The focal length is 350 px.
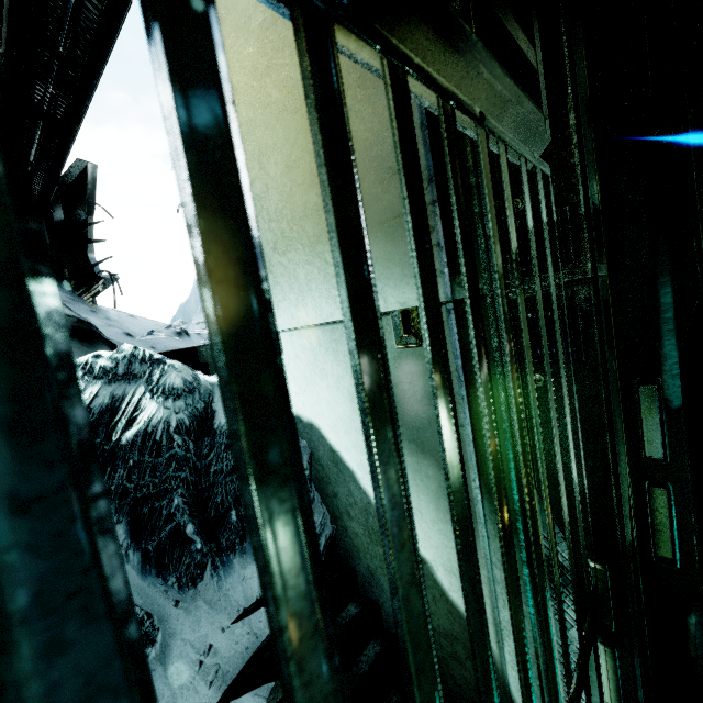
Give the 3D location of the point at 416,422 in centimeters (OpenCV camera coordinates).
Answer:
(30, 33, 163)

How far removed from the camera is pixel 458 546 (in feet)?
1.74

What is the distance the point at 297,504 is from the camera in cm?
32

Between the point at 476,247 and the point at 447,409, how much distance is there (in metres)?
0.96

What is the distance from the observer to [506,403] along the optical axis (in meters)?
1.34

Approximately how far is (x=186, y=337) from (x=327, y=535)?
228 inches

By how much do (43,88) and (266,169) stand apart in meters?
3.63

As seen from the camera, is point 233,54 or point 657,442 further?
point 233,54

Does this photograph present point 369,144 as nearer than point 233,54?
Yes

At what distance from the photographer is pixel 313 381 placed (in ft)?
6.81

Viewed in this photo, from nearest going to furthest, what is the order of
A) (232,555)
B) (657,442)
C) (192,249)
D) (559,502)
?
(192,249) < (657,442) < (559,502) < (232,555)

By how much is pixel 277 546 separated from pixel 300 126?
6.51 ft

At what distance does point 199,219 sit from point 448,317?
127 centimetres

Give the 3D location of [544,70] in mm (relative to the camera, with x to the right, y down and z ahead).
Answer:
(591, -860, 1077)

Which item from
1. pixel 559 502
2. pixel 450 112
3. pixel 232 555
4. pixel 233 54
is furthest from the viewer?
pixel 233 54

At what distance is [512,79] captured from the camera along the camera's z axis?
84 cm

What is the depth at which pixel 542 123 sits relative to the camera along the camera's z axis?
1.03 metres

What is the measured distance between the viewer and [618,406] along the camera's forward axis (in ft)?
4.07

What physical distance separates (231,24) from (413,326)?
203 cm

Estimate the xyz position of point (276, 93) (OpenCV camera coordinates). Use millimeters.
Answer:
(-396, -1357, 1852)

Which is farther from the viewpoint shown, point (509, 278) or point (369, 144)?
point (369, 144)

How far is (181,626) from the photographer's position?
154cm

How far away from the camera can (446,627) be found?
68.4 inches
